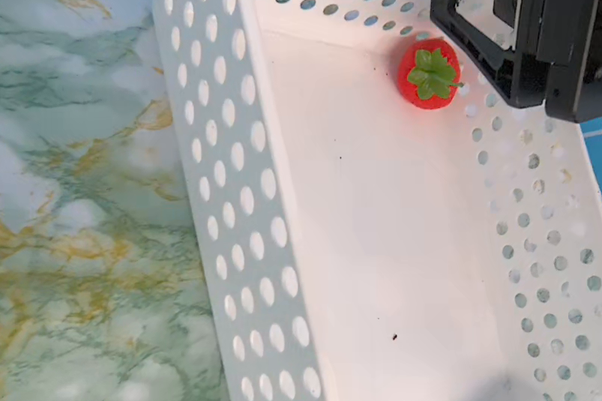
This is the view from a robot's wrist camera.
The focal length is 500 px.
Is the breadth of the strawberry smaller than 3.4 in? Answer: yes
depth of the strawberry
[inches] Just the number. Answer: 12.0
